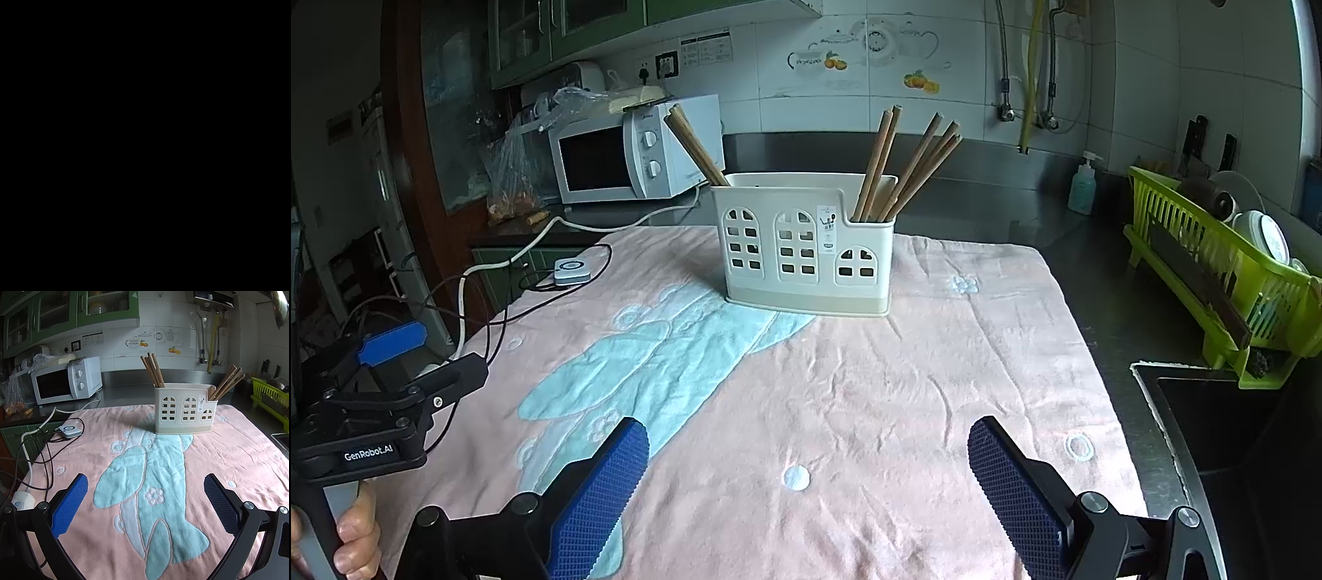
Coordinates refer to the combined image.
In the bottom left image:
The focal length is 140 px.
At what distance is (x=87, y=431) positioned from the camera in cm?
46.6

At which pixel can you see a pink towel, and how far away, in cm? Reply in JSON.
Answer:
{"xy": [238, 460], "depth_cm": 31.8}

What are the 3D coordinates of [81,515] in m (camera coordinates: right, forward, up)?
(-0.115, 0.215, -0.146)

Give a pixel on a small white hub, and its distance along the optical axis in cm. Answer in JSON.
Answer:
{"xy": [70, 430], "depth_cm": 43.2}

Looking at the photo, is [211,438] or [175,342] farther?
[175,342]

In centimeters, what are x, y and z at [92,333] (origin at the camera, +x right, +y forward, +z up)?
(-41.2, 87.3, 79.6)

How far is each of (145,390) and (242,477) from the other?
0.806 metres

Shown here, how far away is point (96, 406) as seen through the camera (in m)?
0.696

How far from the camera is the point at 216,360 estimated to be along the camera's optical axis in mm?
978

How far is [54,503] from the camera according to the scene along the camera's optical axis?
6.7cm

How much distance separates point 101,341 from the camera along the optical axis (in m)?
0.915

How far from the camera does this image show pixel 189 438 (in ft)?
1.361

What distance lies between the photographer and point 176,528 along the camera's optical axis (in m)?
0.199

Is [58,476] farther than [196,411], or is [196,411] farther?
[196,411]

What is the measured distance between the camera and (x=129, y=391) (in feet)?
3.010

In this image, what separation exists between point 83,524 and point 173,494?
178mm

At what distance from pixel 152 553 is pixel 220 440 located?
0.360 meters

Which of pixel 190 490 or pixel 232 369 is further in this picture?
pixel 232 369

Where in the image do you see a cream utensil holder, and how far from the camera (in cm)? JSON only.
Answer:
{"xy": [184, 409], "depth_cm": 39.4}

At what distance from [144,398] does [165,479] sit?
568 millimetres

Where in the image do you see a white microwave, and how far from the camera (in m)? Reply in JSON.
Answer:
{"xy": [65, 381], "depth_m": 0.734}
